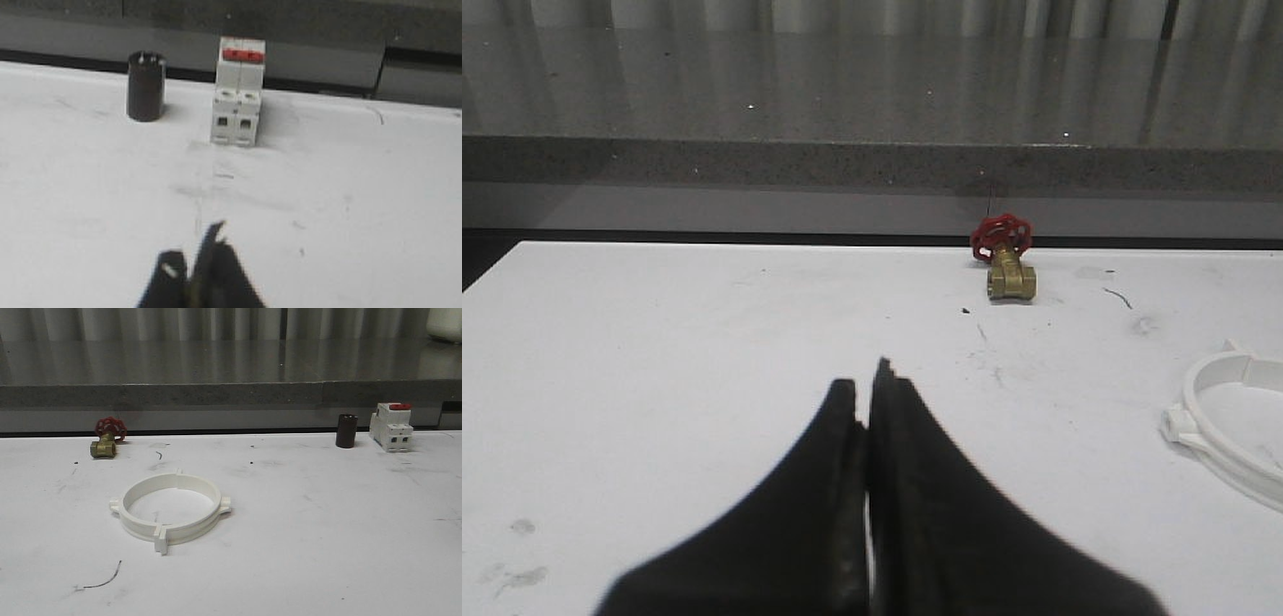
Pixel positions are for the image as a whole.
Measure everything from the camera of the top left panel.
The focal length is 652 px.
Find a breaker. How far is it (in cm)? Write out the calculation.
Location: (238, 91)
Endpoints: (233, 146), (244, 38)
Size in pixels = sqrt((244 - 233)**2 + (146 - 38)**2) = 109 px
Actual size ~ 8.4 cm
Distance from the camera = focal length * actual size / size in pixels = 652 * 8.4 / 109 = 50.2 cm
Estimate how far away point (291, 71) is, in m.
0.585
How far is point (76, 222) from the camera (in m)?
0.427
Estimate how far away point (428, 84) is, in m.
0.577
